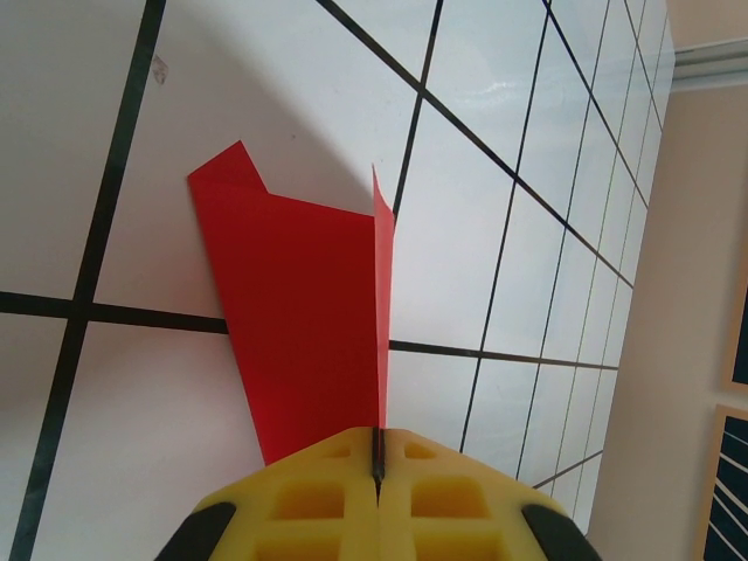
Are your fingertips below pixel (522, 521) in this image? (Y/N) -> N.
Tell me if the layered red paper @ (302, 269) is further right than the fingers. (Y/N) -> N.
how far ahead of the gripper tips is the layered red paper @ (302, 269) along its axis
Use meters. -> 0.051
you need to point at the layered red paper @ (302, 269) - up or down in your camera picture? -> up
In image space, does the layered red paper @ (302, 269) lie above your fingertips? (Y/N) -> Y.
